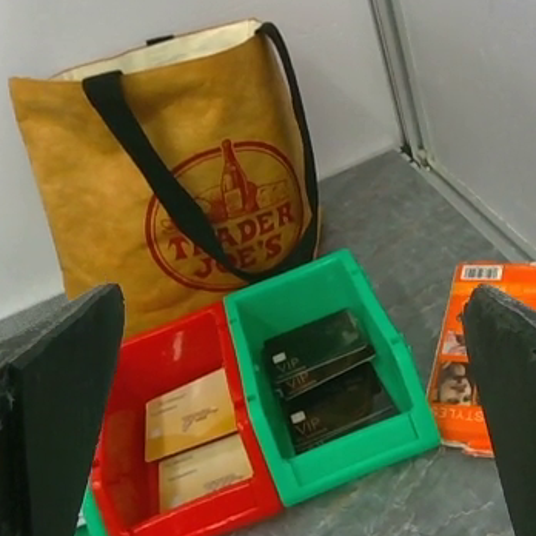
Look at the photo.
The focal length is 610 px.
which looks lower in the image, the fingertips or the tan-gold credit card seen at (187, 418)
the tan-gold credit card seen at (187, 418)
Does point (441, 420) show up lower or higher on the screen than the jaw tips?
lower
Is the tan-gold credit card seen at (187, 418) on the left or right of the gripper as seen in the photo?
left
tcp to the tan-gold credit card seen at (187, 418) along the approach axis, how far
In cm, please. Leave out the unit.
12.3
